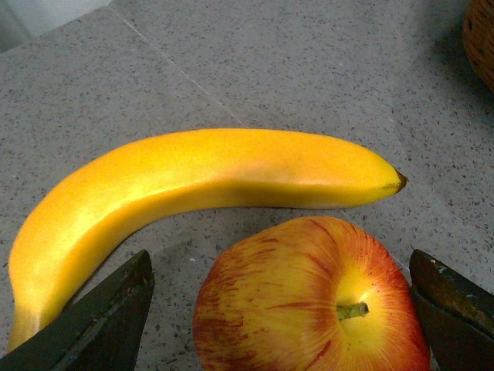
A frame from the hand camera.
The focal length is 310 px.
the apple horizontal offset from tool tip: right: 0.7 centimeters
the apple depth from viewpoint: 7.8 centimeters
